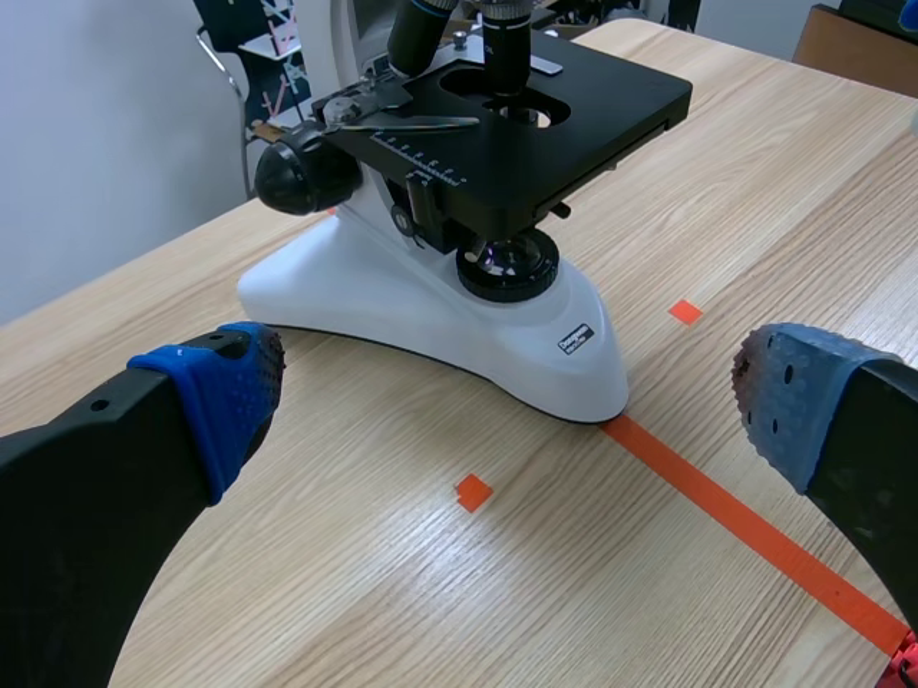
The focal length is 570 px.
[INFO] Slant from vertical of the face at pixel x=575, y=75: 89°
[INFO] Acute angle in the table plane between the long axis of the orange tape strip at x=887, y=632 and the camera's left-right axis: 49°
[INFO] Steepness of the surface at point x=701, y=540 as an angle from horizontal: 0°
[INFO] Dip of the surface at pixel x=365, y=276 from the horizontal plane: 28°
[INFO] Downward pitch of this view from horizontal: 49°
